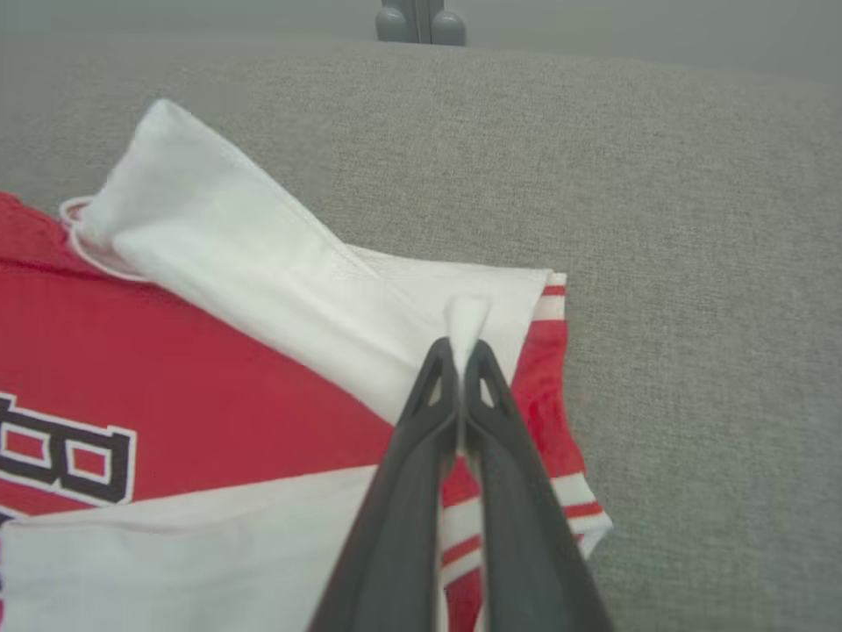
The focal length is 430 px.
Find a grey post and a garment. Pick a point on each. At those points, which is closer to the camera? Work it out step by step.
Grey post: at (419, 22), depth ≈ 51.4 cm
Garment: at (145, 351), depth ≈ 15.6 cm
Compare the depths: 15.6 < 51.4
Closer: garment
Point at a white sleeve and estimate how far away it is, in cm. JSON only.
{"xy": [233, 254], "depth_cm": 13.8}
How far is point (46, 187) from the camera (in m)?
0.199
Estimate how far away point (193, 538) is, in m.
0.125
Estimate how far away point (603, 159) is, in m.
0.202
